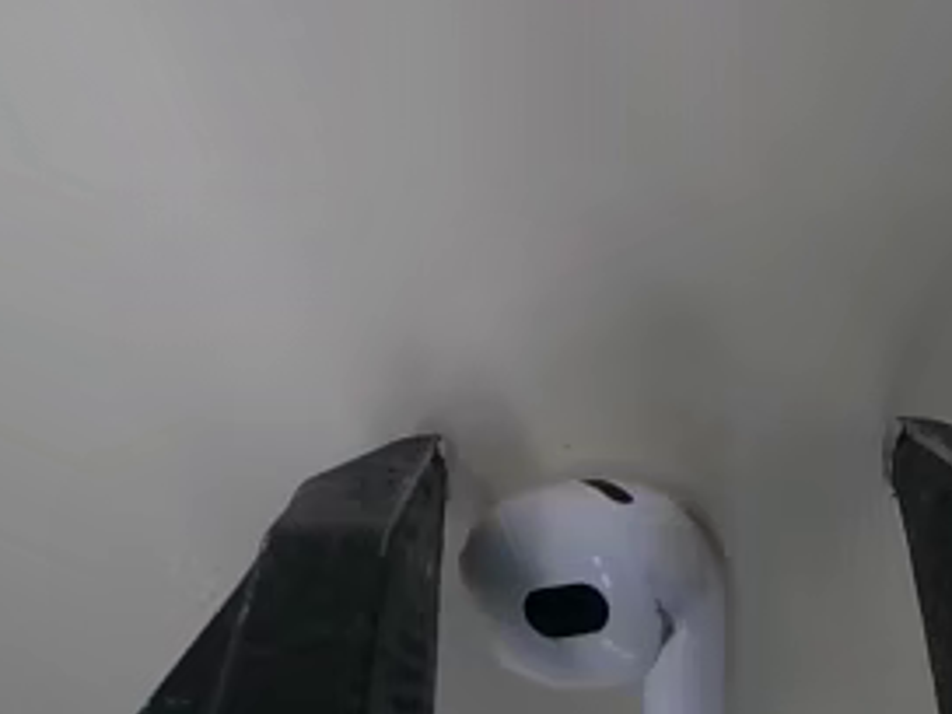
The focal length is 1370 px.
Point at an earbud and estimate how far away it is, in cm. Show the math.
Location: (593, 575)
Edges: (497, 506), (722, 690)
Span in pixels = √((722 − 497)² + (690 − 506)²) = 291 px
Real span ≈ 2.2 cm
Distance = focal length × real span / span in pixels = 1370 × 2.2 / 291 = 10.4 cm
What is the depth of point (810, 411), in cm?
10.2
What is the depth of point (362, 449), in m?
0.10
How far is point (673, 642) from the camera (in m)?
0.10
